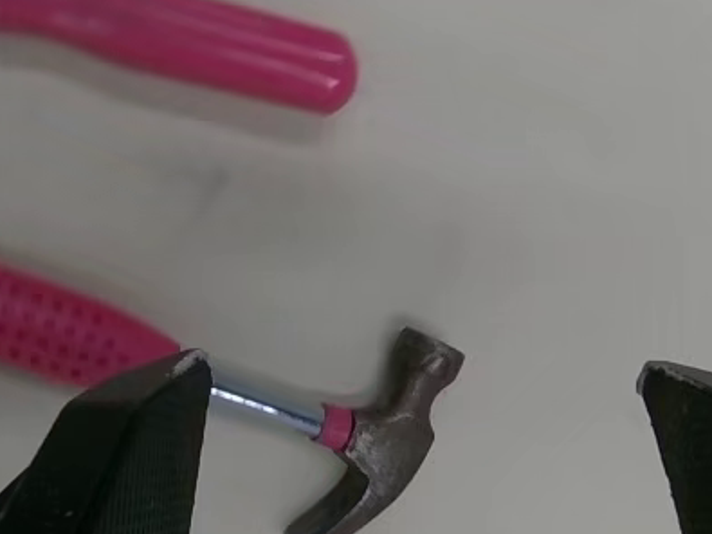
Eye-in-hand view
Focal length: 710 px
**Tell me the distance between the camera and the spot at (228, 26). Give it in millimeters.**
Close to 163 mm.

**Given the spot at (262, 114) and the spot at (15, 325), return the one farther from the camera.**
The spot at (262, 114) is the farther one.

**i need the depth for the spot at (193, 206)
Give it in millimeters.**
The camera is 180 mm from the spot at (193, 206).

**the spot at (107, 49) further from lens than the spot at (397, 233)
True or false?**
false

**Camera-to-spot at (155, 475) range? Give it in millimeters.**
That's 75 mm.

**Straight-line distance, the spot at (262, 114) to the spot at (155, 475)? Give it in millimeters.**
That's roughly 125 mm.

